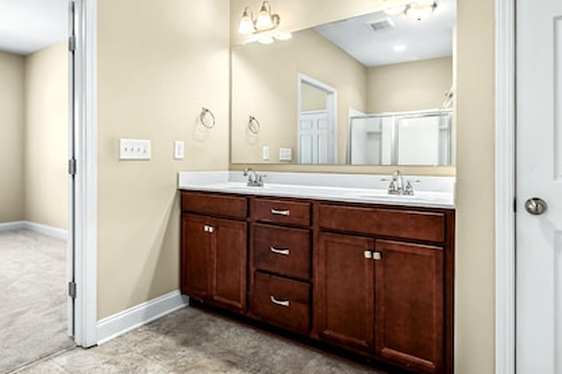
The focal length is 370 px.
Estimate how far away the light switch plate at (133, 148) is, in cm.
230.9
